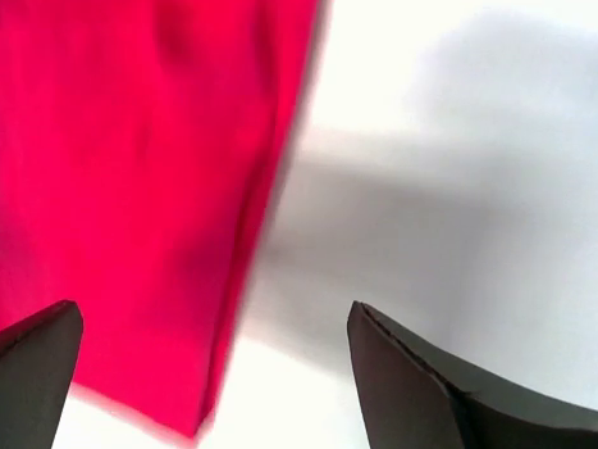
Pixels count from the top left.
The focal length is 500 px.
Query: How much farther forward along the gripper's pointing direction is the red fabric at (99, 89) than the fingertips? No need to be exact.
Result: Looks like 4 in.
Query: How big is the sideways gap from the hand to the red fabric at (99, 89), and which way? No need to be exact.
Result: Around 2 in to the left.
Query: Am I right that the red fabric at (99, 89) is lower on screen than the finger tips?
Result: No.
